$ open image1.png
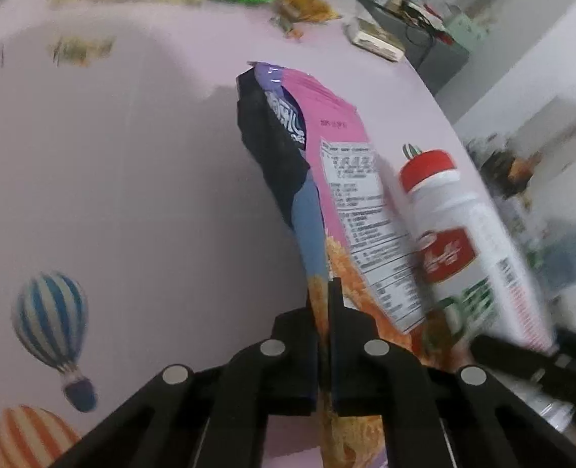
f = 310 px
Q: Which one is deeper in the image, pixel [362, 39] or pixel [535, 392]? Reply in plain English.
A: Depth comparison of pixel [535, 392] and pixel [362, 39]: the farther is pixel [362, 39].
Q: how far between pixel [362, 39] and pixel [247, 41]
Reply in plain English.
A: The segment joining pixel [362, 39] and pixel [247, 41] has a length of 7 inches.
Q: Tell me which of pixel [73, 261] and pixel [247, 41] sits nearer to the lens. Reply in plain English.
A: For pixel [73, 261] versus pixel [247, 41], closer to the camera is pixel [73, 261].
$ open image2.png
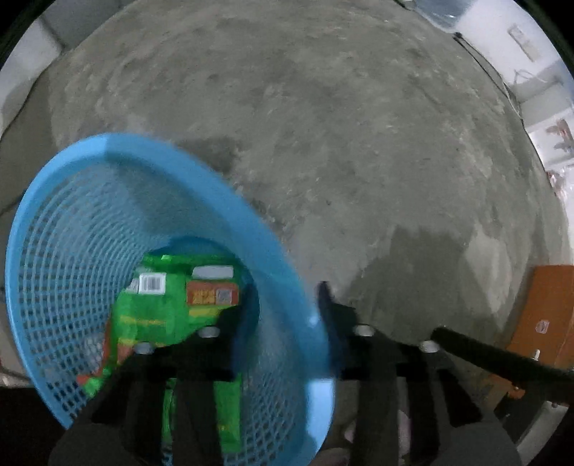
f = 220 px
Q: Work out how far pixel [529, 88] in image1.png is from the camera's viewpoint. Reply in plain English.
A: From where the picture was taken, pixel [529, 88] in image1.png is about 41 inches away.
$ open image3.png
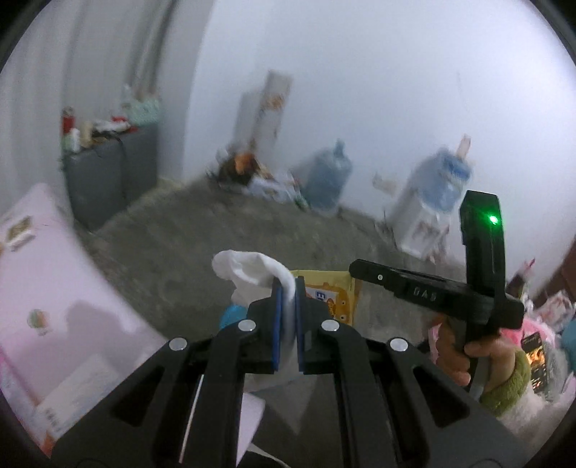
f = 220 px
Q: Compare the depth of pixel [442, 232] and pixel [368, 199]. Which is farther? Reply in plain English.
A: Between pixel [442, 232] and pixel [368, 199], the more distant from the lens is pixel [368, 199].
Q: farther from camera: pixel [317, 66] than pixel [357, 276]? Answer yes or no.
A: yes
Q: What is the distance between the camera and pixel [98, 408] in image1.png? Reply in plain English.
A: From the lens, pixel [98, 408] in image1.png is about 4 inches away.
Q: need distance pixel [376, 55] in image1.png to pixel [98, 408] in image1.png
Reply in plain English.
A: The distance separating pixel [376, 55] in image1.png and pixel [98, 408] in image1.png is roughly 18 inches.
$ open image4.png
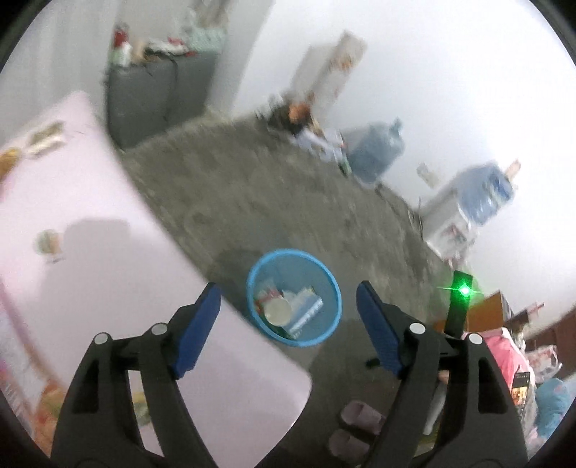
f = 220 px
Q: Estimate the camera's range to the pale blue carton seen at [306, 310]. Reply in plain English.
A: The camera sees the pale blue carton seen at [306, 310] at a depth of 22 inches.
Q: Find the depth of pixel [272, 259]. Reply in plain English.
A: The image puts pixel [272, 259] at a depth of 23 inches.
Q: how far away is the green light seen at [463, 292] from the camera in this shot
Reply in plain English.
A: The depth of the green light seen at [463, 292] is 8 inches.
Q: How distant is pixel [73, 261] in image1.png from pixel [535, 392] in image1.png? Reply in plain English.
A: The segment joining pixel [535, 392] in image1.png and pixel [73, 261] in image1.png has a length of 9 inches.
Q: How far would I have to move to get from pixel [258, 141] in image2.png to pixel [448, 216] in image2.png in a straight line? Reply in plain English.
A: The Euclidean distance from pixel [258, 141] in image2.png to pixel [448, 216] in image2.png measures 14 inches.
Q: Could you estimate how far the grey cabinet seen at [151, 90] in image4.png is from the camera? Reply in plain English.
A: The grey cabinet seen at [151, 90] in image4.png sits 27 inches from the camera.
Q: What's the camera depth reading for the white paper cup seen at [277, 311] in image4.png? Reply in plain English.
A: From the lens, the white paper cup seen at [277, 311] in image4.png is about 20 inches away.
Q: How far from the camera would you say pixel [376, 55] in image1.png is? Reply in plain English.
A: Along the camera's viewing axis, pixel [376, 55] in image1.png is 14 inches out.
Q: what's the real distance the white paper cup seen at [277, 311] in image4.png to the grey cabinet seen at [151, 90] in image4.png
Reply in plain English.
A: The direct distance between the white paper cup seen at [277, 311] in image4.png and the grey cabinet seen at [151, 90] in image4.png works out to 40 inches.
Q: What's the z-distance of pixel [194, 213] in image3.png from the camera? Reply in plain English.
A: Pixel [194, 213] in image3.png is at a depth of 44 inches.
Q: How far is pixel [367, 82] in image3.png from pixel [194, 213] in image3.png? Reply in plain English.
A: In the real scene, pixel [367, 82] in image3.png and pixel [194, 213] in image3.png are separated by 52 inches, point to point.
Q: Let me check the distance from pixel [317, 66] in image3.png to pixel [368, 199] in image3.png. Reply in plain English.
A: distance from pixel [317, 66] in image3.png to pixel [368, 199] in image3.png is roughly 40 inches
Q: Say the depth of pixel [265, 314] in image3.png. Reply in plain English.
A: The range from the camera to pixel [265, 314] in image3.png is 4 inches.
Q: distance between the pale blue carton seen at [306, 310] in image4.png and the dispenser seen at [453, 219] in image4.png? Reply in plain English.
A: The distance separating the pale blue carton seen at [306, 310] in image4.png and the dispenser seen at [453, 219] in image4.png is roughly 47 inches.
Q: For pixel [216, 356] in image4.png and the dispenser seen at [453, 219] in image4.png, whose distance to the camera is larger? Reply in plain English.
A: Between pixel [216, 356] in image4.png and the dispenser seen at [453, 219] in image4.png, the one lying at greater depth is the dispenser seen at [453, 219] in image4.png.
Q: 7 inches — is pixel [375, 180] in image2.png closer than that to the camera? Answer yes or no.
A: no
